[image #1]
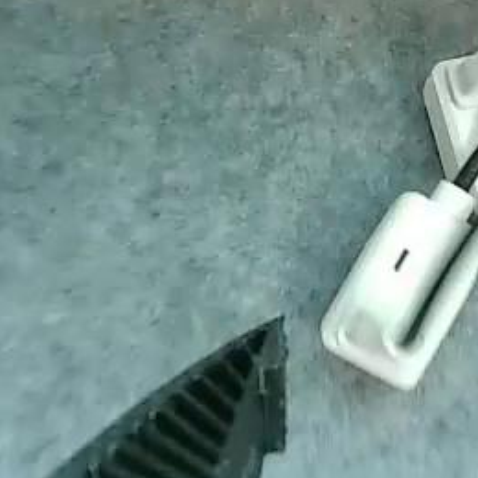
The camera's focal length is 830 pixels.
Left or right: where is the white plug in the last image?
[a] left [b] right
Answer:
b
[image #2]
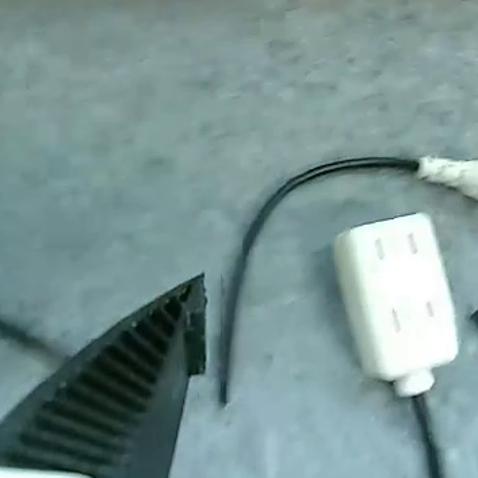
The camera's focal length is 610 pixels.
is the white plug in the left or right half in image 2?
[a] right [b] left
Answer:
a
